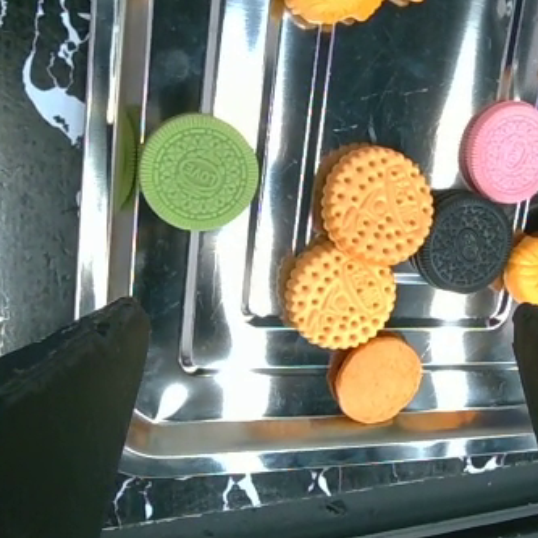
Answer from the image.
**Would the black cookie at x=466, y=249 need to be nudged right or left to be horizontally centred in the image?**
left

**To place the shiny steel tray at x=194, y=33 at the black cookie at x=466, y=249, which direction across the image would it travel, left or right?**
right

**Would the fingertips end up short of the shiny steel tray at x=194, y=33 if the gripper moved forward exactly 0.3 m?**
nope

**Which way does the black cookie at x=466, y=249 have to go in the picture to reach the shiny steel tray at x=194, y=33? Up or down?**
up

